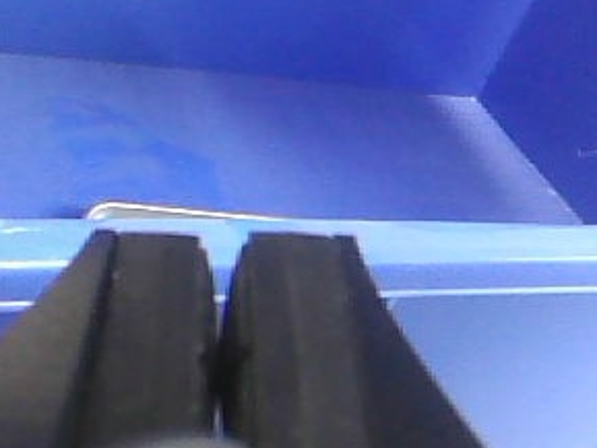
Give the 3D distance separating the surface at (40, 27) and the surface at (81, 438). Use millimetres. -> 534 millimeters
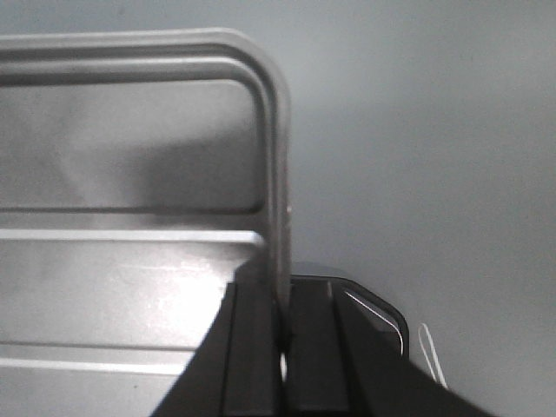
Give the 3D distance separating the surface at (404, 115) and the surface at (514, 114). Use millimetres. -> 242 millimeters
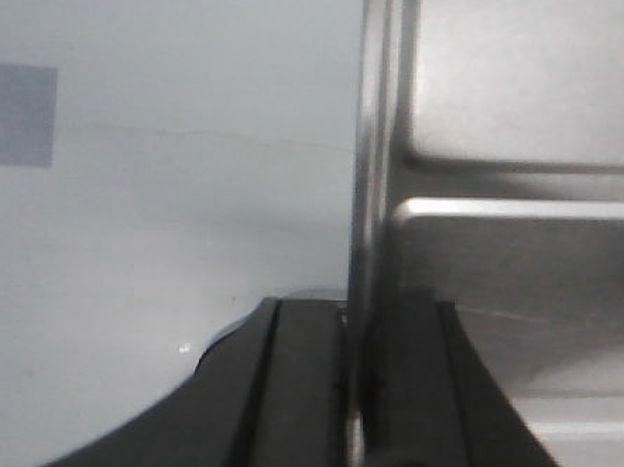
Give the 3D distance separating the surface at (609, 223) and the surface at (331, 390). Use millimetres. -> 70 millimeters
